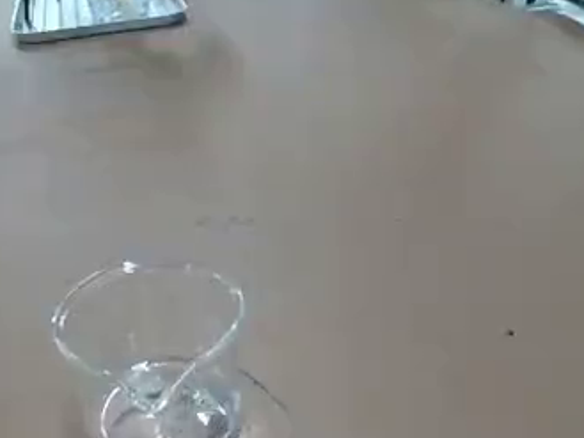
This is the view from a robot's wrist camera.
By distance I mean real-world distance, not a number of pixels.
How far does the spot at pixel x=505, y=408 sit from the spot at pixel x=167, y=219? Answer: 21.3 cm
How far into the scene is the spot at pixel x=167, y=219, counting from the camera? Answer: 39.5 cm
Need depth of the spot at pixel x=526, y=227 from the camera. Answer: 37.8 cm
Who's closer to the camera, the spot at pixel x=505, y=408 or the spot at pixel x=116, y=164? Answer: The spot at pixel x=505, y=408
how far the spot at pixel x=526, y=227 from the spot at pixel x=45, y=215 Answer: 27.2 cm
How far is the spot at pixel x=576, y=188 away from the spot at pixel x=116, y=164? Answer: 28.6 cm
